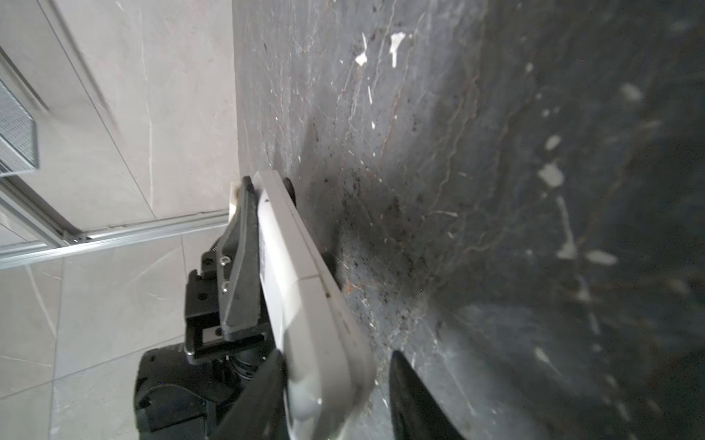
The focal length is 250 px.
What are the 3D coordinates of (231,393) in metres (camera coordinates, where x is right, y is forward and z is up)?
(-0.088, 0.205, -0.135)

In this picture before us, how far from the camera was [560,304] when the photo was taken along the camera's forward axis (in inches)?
2.55

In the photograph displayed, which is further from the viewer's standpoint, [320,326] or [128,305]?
[128,305]

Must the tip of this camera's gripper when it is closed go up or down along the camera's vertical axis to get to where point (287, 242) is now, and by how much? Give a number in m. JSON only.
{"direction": "up", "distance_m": 0.042}

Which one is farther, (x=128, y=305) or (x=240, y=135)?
(x=128, y=305)

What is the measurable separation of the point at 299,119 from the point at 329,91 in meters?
0.057

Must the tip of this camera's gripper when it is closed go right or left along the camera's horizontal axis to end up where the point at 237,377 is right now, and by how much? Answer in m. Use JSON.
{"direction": "left", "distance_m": 0.080}

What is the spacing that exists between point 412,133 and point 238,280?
0.114m

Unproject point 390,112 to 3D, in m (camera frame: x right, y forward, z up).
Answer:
(0.023, 0.108, 0.045)

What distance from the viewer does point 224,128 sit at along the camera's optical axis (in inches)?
21.16

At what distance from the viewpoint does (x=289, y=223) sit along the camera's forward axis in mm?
113

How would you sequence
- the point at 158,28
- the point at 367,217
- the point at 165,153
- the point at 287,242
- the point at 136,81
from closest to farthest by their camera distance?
the point at 287,242 → the point at 367,217 → the point at 158,28 → the point at 136,81 → the point at 165,153

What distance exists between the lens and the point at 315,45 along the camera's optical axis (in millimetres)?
155

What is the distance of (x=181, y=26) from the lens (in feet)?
1.224

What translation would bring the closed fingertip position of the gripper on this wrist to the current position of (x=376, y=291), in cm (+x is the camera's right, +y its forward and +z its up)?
(2.3, 5.1, 1.1)

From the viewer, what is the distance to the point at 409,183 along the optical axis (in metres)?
0.105

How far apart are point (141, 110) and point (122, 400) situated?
1.811 feet

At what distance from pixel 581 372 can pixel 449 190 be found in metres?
0.058

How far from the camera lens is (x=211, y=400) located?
19.5cm

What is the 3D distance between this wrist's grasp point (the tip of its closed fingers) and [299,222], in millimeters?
57

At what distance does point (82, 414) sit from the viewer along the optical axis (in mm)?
487

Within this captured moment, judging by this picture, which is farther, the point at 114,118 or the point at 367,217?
the point at 114,118

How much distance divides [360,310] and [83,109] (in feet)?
1.814

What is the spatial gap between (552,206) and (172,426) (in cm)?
26.7

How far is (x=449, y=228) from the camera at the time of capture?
9.1cm

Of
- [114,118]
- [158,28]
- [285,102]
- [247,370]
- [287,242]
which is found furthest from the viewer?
[114,118]

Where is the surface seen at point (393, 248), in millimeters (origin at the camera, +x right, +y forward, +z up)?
(28, 123, -13)
